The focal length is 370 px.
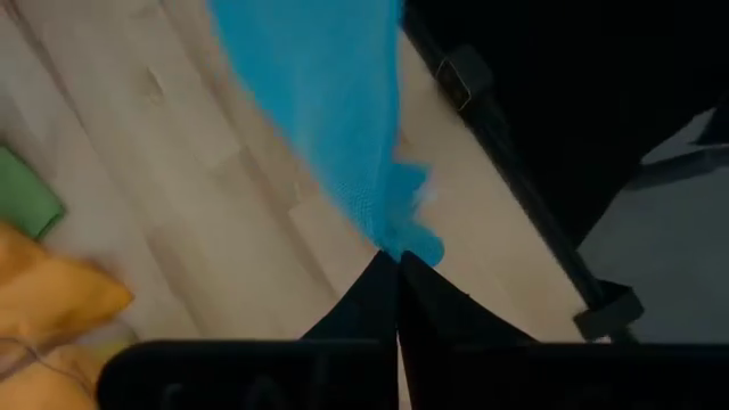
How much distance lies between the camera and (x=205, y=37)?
0.376 m

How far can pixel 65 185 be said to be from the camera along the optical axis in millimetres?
371

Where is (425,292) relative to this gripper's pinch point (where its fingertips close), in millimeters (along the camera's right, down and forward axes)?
(2, -1, -32)

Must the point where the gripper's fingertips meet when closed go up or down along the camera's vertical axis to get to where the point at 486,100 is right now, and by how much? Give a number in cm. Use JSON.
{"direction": "up", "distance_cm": 11.3}

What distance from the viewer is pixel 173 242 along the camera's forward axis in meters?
0.363

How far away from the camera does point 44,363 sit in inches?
11.79

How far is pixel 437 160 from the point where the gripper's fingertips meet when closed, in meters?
0.263

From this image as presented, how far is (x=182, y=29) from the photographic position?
377 millimetres

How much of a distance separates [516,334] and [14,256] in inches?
18.36

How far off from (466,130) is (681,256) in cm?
23.0

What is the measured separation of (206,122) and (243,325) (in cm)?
20.4

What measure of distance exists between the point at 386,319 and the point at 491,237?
30.7 cm

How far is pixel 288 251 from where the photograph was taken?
358 millimetres

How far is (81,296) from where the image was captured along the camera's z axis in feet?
1.105

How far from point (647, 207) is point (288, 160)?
1.131ft

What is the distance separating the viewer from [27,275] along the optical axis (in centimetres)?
33.1

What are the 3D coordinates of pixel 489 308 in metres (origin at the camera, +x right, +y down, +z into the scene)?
(0.115, 0.094, 0.347)

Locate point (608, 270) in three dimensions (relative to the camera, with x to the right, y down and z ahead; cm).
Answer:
(22.6, 5.8, 34.2)

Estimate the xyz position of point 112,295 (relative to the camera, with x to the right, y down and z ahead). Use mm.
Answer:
(-248, 85, 355)

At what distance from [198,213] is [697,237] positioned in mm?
475

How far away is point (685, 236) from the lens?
33.9 centimetres

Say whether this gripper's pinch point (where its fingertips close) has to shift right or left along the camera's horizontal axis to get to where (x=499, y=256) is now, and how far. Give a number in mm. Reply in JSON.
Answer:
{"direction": "right", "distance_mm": 115}
